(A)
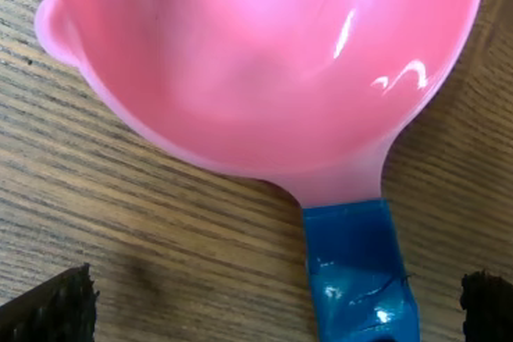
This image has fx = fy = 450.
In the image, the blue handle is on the right.
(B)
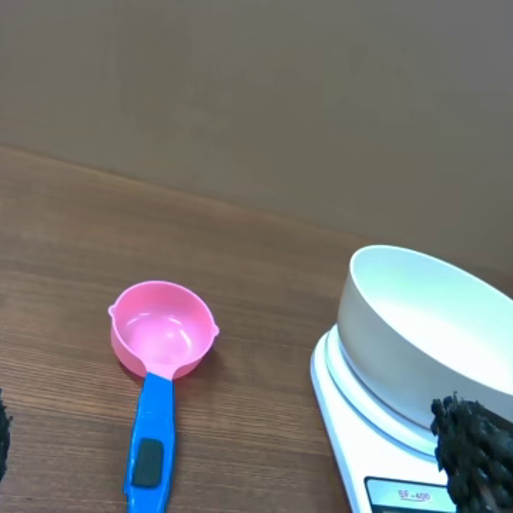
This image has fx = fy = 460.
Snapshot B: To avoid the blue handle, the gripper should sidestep right.
